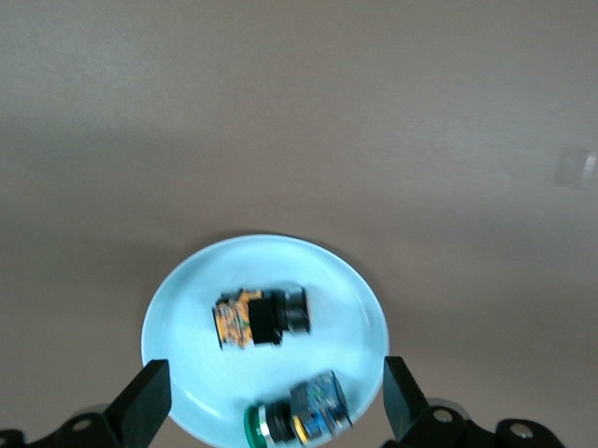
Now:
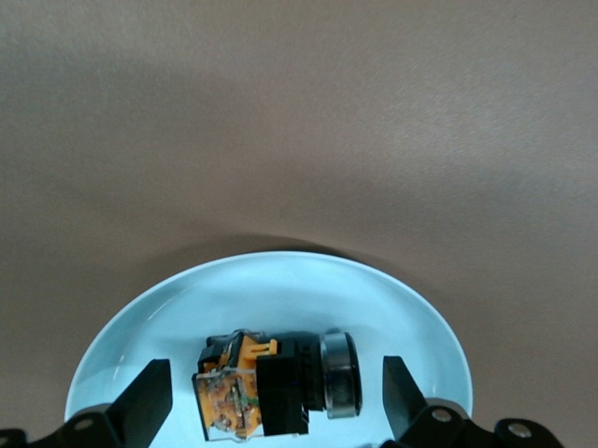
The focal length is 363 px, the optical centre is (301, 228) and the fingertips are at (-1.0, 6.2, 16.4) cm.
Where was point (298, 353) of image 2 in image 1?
[273, 297]
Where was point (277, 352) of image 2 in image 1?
[261, 297]
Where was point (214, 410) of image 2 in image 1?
[225, 329]
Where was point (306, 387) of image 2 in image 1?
[277, 316]
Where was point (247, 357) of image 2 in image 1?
[243, 300]
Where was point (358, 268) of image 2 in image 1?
[310, 247]
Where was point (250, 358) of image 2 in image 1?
[245, 300]
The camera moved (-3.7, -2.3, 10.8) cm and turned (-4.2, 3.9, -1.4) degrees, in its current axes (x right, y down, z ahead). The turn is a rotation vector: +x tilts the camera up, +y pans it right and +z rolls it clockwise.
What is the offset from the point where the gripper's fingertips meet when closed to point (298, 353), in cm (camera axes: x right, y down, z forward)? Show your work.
In image 1: (273, 297)
Lens distortion: small
With the camera's turn undone = (273, 297) rotated by (4.2, -3.9, 1.4) degrees = (247, 269)
Disparity in y = 269 - 353 = -84 px
Pixels from centre = 269 - 228 = 41 px
Depth = (focal length * move down - pixels from centre * move ahead) / disparity = (363 * (-2.3) - 41 * 10.8) / (-84) = (-834.9 - 442.8) / (-84) = -1277.7 / (-84) = 15.2 cm
Right of the camera = (x - centre x) * depth / focal length = (298 - 301) * 15.2 / 363 = -0.1 cm
Down from the camera = (y - centre y) * depth / focal length = (353 - 228) * 15.2 / 363 = 5.2 cm
Offset = (right, down, depth) - fingertips = (-0.1, 5.2, 15.2) - (-1.0, 6.2, 16.4) = (0.9, -1.0, -1.2) cm
Is that point where the fingertips would close? maybe
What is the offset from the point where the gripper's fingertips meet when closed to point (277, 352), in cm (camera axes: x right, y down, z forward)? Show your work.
In image 1: (261, 297)
Lens distortion: small
With the camera's turn undone = (261, 297) rotated by (4.2, -3.9, 1.4) degrees = (235, 269)
Disparity in y = 269 - 352 = -83 px
Pixels from centre = 269 - 228 = 41 px
Depth = (focal length * move down - pixels from centre * move ahead) / disparity = (363 * (-2.3) - 41 * 10.8) / (-83) = (-834.9 - 442.8) / (-83) = -1277.7 / (-83) = 15.4 cm
Right of the camera = (x - centre x) * depth / focal length = (277 - 301) * 15.4 / 363 = -1.0 cm
Down from the camera = (y - centre y) * depth / focal length = (352 - 228) * 15.4 / 363 = 5.3 cm
Offset = (right, down, depth) - fingertips = (-1.0, 5.3, 15.4) - (-1.0, 6.2, 16.4) = (0.0, -0.9, -1.0) cm
Is that point where the fingertips would close? maybe
